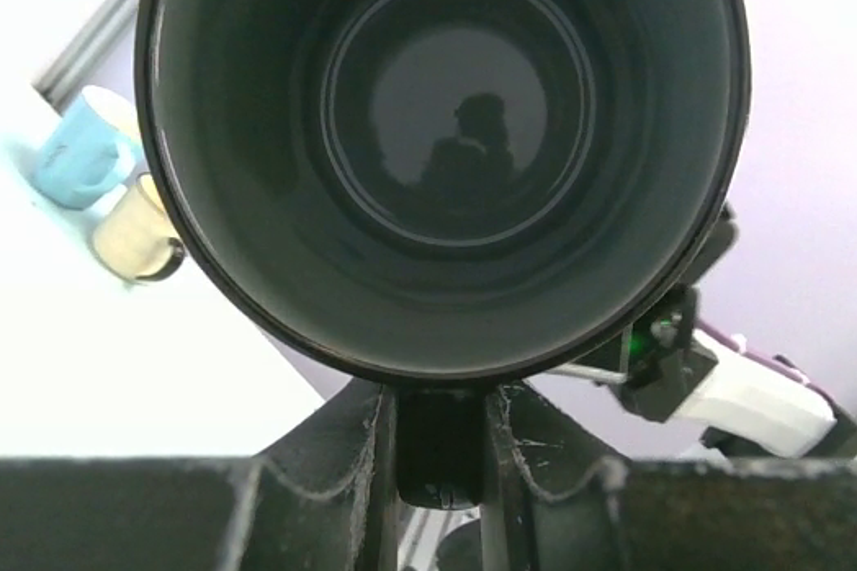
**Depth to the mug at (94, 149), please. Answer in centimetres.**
63.1 centimetres

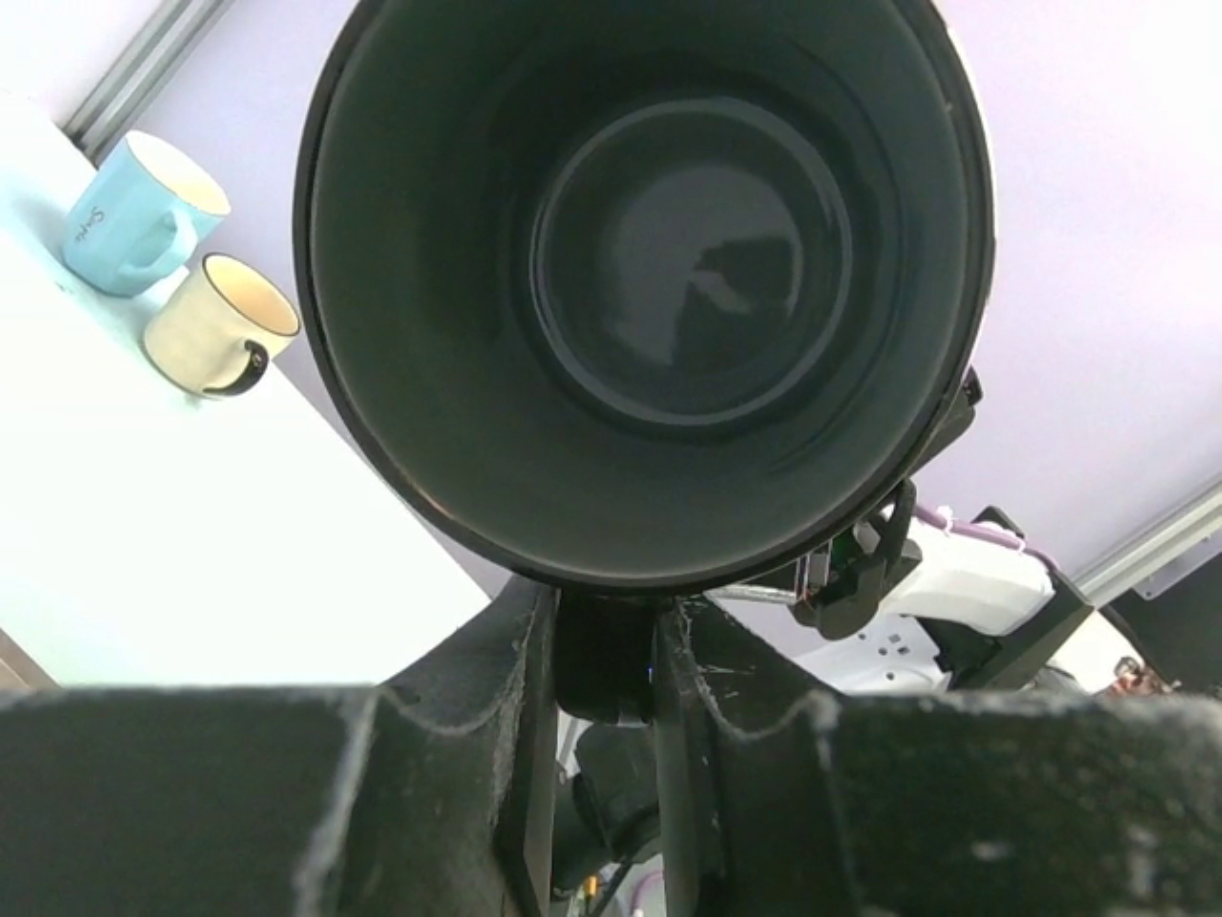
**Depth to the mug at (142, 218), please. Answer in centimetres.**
55.7 centimetres

